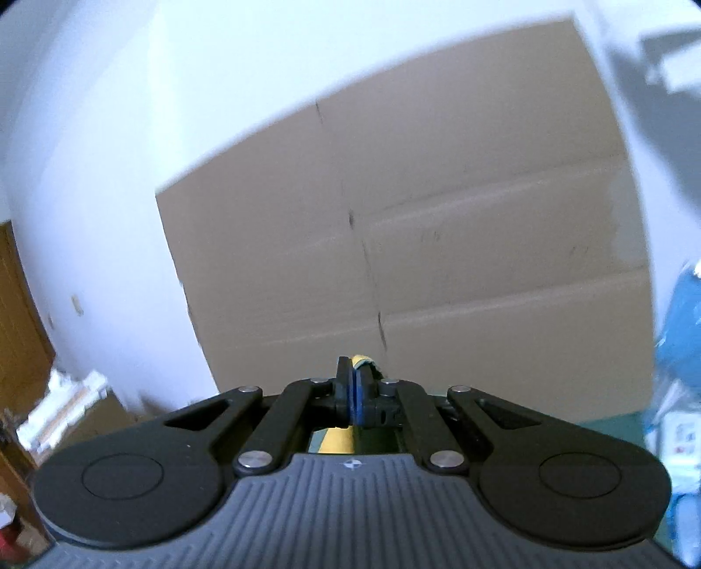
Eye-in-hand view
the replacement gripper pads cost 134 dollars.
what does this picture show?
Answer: it's a view over a dark robot gripper towards a large brown cardboard sheet in front of a white wall.
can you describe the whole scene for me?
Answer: a black and grey gripper fills the bottom of the view, with something yellow and blue visible around the middle of it. behind it a big sheet of creased brown cardboard stands against a white wall, with a bit of green surface below. there's a wooden door and some clutter on the left, and blue and white items on the right.
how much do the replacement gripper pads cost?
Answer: 134 dollars
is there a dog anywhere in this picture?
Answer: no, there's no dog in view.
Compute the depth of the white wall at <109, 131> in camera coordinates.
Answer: around 736 mm
